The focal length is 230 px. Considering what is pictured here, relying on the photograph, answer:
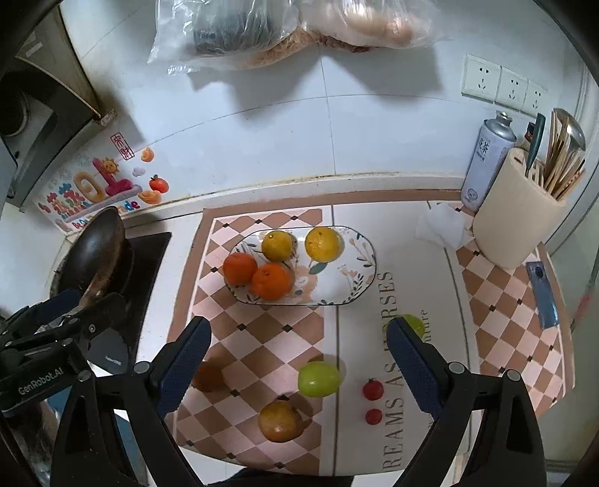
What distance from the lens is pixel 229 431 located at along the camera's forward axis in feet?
0.943

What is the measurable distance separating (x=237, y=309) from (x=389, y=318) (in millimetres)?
269

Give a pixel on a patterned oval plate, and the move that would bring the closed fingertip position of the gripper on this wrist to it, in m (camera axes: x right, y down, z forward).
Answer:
(347, 281), offset (0.085, 0.010, 0.263)

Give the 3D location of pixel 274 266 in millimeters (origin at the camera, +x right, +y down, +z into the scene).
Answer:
(-39, 19, 383)

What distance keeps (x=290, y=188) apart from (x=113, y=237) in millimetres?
415

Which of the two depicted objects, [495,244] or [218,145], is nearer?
[495,244]

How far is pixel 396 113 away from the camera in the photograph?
34.4 centimetres

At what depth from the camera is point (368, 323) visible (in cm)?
35.3

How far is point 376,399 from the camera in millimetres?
270

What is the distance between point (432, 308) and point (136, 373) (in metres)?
0.405

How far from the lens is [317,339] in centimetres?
35.6

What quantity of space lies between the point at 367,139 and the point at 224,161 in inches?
11.93

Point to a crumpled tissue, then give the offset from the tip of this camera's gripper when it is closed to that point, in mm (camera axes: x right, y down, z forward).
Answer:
(443,224), offset (300, -98, 278)

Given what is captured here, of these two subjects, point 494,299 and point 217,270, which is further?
point 217,270

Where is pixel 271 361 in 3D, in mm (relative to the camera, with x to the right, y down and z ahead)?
(-42, 174, 348)

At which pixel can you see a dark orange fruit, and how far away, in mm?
(208, 378), 305 mm

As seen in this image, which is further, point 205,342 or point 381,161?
point 381,161

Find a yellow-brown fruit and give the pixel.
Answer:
(280, 420)

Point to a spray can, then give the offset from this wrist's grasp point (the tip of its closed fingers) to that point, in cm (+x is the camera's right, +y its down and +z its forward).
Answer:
[486,160], offset (37.3, -22.2, 18.5)

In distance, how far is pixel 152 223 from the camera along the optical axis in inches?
23.99

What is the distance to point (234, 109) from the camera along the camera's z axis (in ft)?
1.166

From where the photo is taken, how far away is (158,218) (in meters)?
0.600

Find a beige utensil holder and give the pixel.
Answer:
(518,221)
